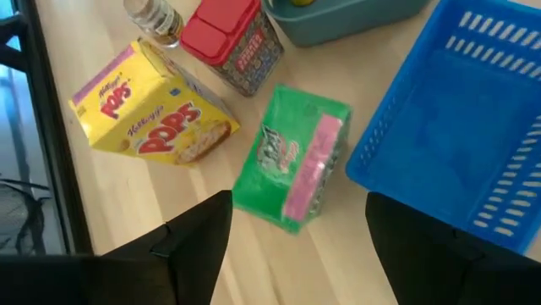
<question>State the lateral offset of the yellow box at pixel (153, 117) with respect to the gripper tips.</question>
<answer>left by 94 mm</answer>
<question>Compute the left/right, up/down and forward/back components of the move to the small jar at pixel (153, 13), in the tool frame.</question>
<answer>left by 132 mm / up by 96 mm / forward by 210 mm</answer>
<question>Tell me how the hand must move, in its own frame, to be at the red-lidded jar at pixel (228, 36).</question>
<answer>left by 45 mm / up by 69 mm / forward by 131 mm</answer>
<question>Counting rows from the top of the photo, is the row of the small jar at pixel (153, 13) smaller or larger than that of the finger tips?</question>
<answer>smaller</answer>
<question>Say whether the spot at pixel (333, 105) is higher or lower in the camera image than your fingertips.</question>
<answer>higher</answer>
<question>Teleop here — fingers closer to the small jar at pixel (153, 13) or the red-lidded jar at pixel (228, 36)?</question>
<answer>the red-lidded jar</answer>
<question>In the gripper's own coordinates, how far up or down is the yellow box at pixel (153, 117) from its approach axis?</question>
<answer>up by 15 mm</answer>
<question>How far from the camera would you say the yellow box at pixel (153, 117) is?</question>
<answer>191 mm</answer>
